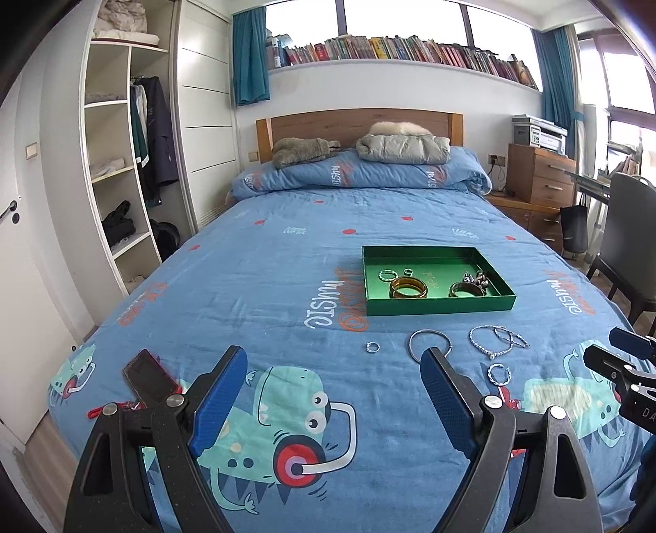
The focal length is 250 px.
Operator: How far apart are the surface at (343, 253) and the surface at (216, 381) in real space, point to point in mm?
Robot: Roughly 587 mm.
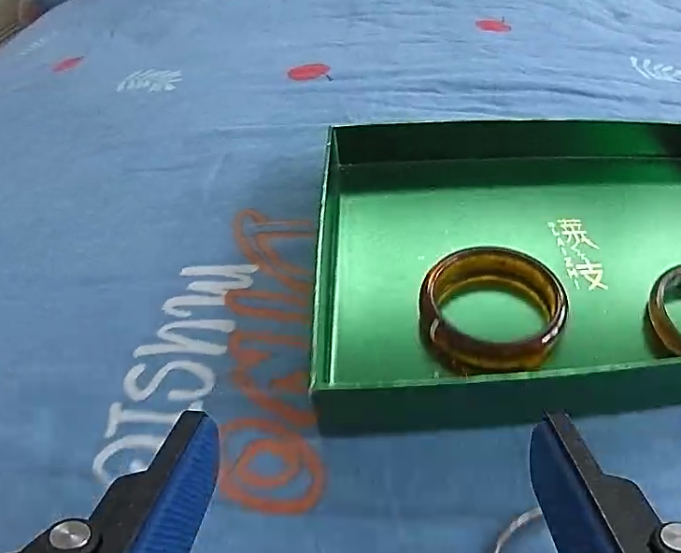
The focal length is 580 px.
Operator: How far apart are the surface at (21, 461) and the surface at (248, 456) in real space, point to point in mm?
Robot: Roughly 123 mm.
